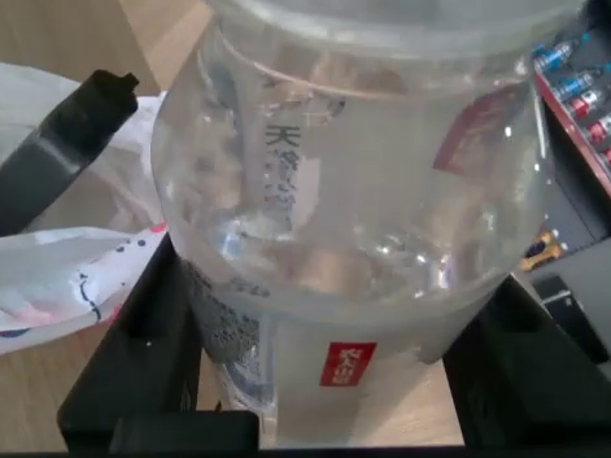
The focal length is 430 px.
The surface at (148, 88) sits 43.8 cm from the camera.
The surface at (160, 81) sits 43.8 cm from the camera.
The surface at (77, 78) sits 36.6 cm from the camera.
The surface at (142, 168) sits 37.6 cm from the camera.
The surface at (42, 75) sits 29.0 cm from the camera.
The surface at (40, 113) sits 30.4 cm from the camera.
